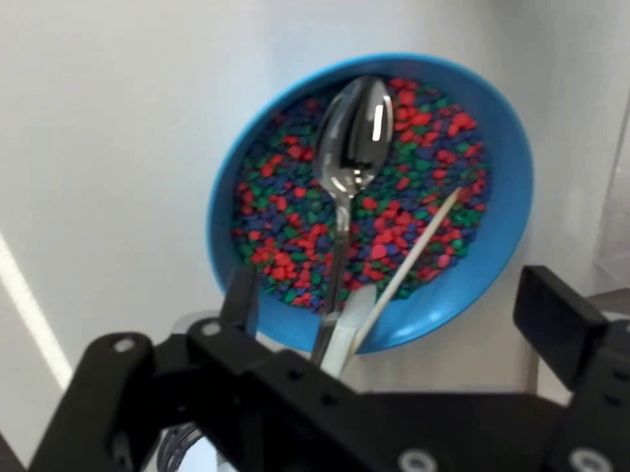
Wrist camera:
(1) Can you tell me which is farther away, the point at (x=328, y=100) or the point at (x=526, y=350)?
[A] the point at (x=328, y=100)
[B] the point at (x=526, y=350)
Solution: [B]
(2) How far would I have to move to get from the point at (x=568, y=380) to the point at (x=313, y=88) in a straight line?
[A] 16.8 cm
[B] 4.1 cm
[C] 8.3 cm
Solution: [A]
(3) What's the range from the camera to the point at (x=585, y=450)?
[A] 3.9 cm
[B] 7.3 cm
Solution: [B]
(4) depth from camera for the point at (x=568, y=380)
[A] 34.6 cm
[B] 13.4 cm
[C] 21.5 cm
Solution: [B]
